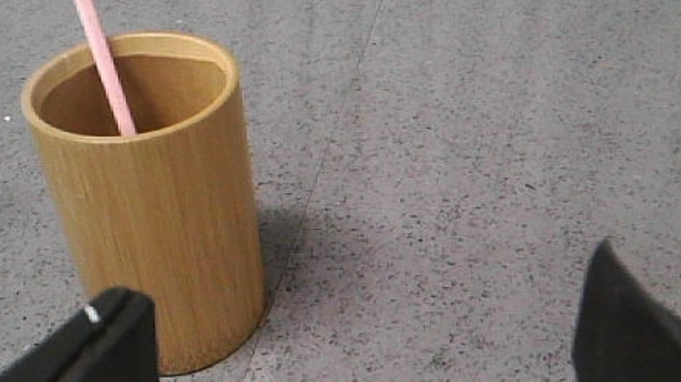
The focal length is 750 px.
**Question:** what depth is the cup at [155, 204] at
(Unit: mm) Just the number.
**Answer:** 283

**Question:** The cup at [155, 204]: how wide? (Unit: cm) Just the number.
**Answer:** 7.7

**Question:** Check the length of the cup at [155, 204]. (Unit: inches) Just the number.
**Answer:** 5.9

